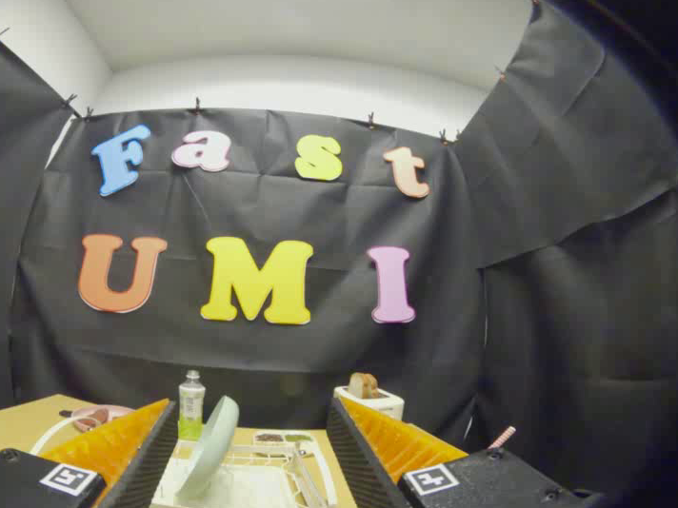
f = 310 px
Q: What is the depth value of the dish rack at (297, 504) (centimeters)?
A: 30.4 cm.
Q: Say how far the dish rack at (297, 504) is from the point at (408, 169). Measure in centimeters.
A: 128.9 cm.
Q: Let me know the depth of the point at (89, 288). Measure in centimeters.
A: 74.5 cm.
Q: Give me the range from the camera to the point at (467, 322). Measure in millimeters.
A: 1041 mm.
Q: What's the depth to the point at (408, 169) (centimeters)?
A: 123.1 cm.
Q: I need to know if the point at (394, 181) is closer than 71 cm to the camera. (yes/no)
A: No.
